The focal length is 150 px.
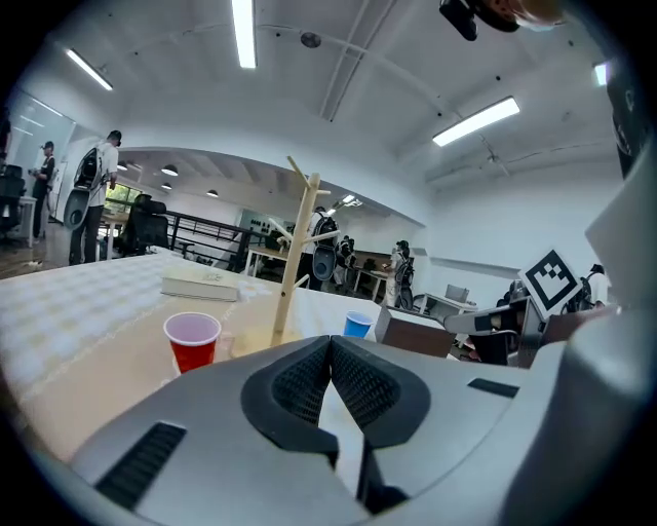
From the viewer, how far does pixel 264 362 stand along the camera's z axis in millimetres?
69

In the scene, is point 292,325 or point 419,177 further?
point 419,177

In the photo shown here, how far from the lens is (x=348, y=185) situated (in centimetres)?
303.2

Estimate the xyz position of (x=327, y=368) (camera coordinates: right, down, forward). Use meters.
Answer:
(0.000, 0.076, 0.096)

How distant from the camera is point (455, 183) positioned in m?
3.041

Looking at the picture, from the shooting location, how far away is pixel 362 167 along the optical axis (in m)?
3.030

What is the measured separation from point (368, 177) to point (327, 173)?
89.4cm

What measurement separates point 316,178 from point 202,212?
534.2 cm

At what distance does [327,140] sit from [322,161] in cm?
51.6

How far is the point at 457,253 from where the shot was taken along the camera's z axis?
9.443 feet

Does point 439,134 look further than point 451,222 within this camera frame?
No

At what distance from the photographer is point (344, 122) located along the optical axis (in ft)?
8.952

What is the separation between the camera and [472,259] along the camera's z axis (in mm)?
2514

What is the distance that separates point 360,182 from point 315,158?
1056 millimetres

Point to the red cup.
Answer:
[191,340]

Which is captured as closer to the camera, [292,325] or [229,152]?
[292,325]

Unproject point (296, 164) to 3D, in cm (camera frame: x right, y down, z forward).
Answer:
(-4.8, -14.5, 21.3)

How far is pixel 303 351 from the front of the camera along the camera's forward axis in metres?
0.083
